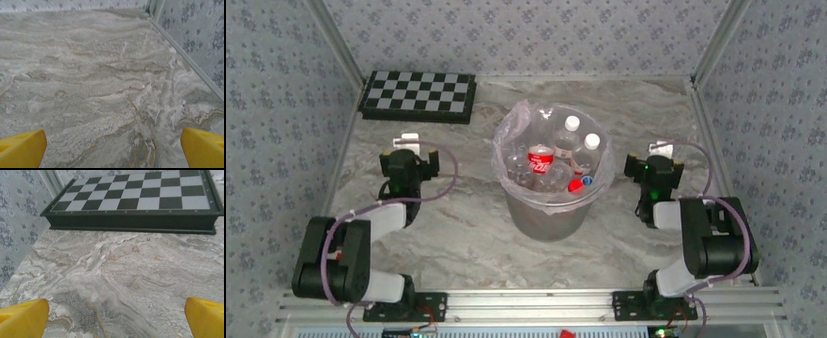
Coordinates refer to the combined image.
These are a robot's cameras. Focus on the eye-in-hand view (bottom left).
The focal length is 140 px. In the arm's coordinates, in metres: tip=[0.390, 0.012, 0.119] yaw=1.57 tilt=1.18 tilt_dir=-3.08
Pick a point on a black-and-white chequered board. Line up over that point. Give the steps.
Black-and-white chequered board: at (140, 201)
Going straight down, the gripper lands at: (128, 336)
Gap right in the image ≈ 0.042 m
Gap up in the image ≈ 0.223 m
Image right, in the arm's axes = (cos(yaw), sin(yaw)) = (cos(1.57), sin(1.57)) = (0.001, 1.000)
Image up, in the arm's axes = (-sin(yaw), cos(yaw)) = (-1.000, 0.001)
Move = gap right × image right + gap up × image up = 0.042 × (0.001, 1.000) + 0.223 × (-1.000, 0.001) = (-0.223, 0.042) m
Target = tip + move = (0.390, 0.012) + (-0.223, 0.042) = (0.167, 0.054) m
Length of the move = √((-0.223)² + 0.042²) = 0.227 m
Lined up already (within 0.02 m)? 0.227 ≥ 0.02, so no
